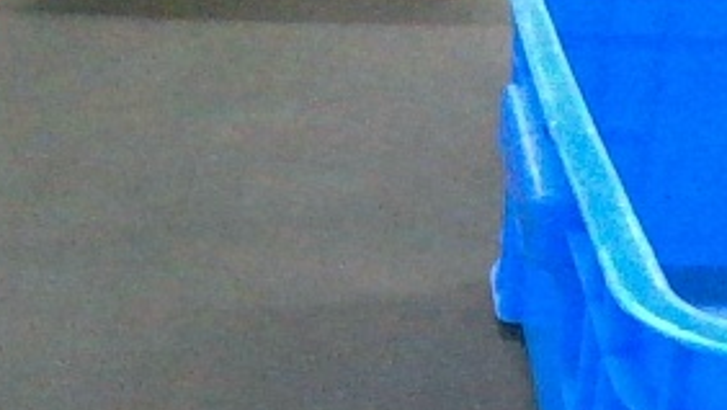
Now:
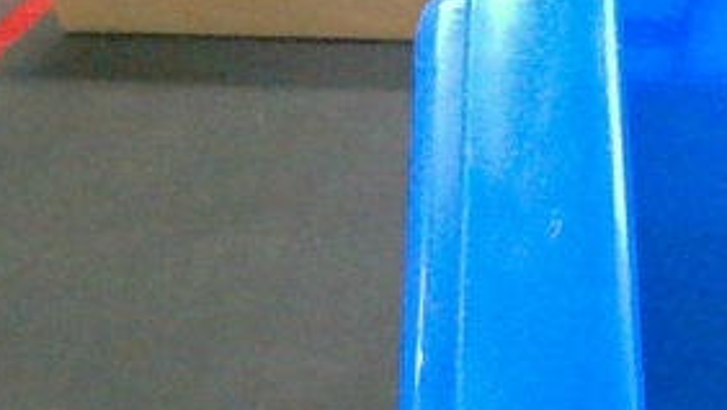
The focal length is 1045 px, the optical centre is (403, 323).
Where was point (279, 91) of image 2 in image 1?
[262, 24]
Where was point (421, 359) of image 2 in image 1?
moved
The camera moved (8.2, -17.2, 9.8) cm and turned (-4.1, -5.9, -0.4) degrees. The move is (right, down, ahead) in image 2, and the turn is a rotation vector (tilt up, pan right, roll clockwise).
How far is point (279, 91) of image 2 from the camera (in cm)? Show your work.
Same point in image 1: (262, 24)
Lens distortion: small
Corrected for the turn = (262, 24) rotated by (4.1, 5.9, 0.4) degrees = (371, -56)
Disparity in y = -56 - 91 = -147 px
Pixels from centre = -56 - 323 = -379 px
Depth = (focal length * move down - pixels from centre * move ahead) / disparity = (1045 * (-17.2) - (-379) * 9.8) / (-147) = (-17974 - (-3714.2)) / (-147) = -14259.8 / (-147) = 97.0 cm
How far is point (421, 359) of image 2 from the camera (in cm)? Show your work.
Same point in image 1: it moved, so can't triangulate
Depth ≈ 8.7 cm
